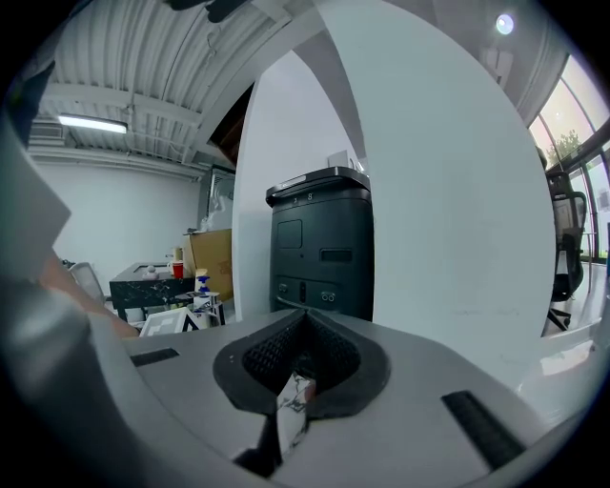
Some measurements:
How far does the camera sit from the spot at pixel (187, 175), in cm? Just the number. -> 259
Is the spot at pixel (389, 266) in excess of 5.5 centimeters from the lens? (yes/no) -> yes
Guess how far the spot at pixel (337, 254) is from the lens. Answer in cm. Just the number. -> 53
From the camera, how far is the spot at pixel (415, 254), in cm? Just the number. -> 12
